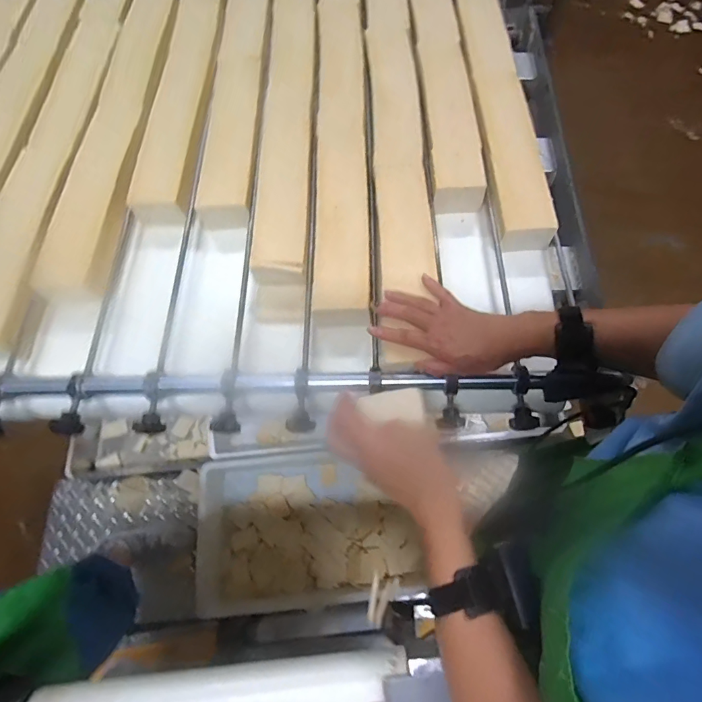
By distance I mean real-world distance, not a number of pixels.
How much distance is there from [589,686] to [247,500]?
1.229 meters

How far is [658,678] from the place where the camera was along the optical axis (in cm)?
18.9

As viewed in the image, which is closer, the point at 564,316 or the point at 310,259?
the point at 564,316

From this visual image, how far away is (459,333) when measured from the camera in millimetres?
485

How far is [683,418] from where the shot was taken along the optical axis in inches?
9.42

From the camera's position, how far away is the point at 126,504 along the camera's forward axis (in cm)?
146.8

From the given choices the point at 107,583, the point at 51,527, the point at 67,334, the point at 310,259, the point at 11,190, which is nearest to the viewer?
the point at 310,259

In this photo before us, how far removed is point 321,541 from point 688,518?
118.1 centimetres

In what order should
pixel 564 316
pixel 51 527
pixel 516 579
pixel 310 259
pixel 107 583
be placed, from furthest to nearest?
pixel 51 527 > pixel 107 583 > pixel 310 259 > pixel 564 316 > pixel 516 579

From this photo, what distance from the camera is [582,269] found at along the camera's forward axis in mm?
614

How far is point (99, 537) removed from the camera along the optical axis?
1414 mm

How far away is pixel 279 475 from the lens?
135.8 centimetres

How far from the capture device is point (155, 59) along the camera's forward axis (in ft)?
2.732

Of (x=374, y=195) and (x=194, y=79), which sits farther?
(x=194, y=79)

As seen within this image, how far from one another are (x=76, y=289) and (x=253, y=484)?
86.2 cm

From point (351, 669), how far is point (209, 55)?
0.997 metres

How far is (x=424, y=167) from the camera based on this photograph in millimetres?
653

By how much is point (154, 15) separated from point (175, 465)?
1.202m

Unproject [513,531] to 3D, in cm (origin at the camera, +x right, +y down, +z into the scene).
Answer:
(21.8, 24.0, 53.0)

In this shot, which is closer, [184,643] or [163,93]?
[163,93]

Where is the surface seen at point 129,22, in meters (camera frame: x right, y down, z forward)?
(-0.410, -0.617, 0.865)

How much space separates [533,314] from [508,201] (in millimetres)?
237

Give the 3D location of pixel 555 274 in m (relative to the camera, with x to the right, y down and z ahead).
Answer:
(0.317, -0.116, 0.621)
